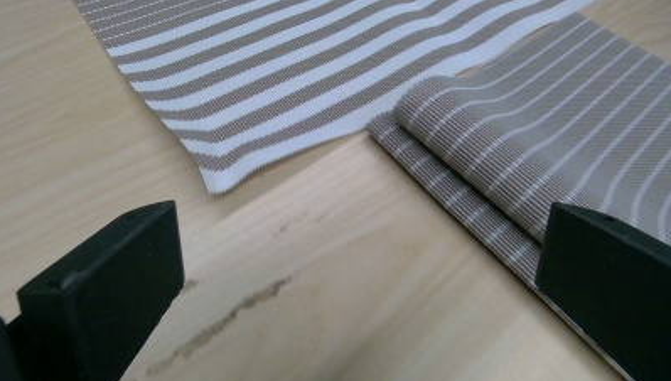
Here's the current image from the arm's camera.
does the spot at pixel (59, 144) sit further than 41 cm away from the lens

No.

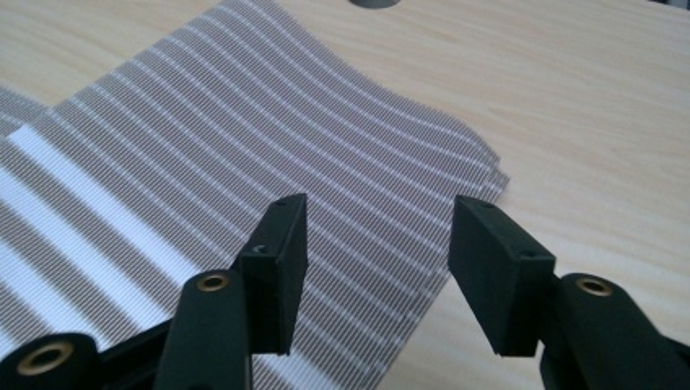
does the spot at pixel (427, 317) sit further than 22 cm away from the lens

No.

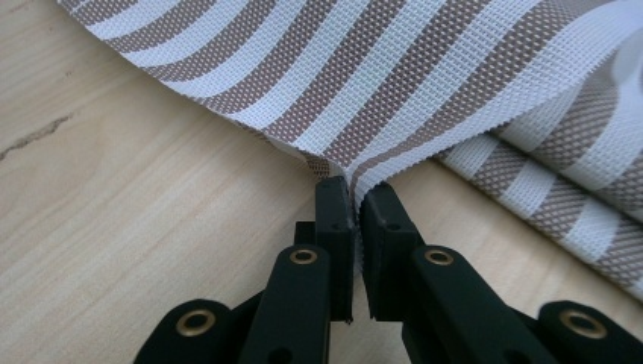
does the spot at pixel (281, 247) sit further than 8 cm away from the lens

Yes.

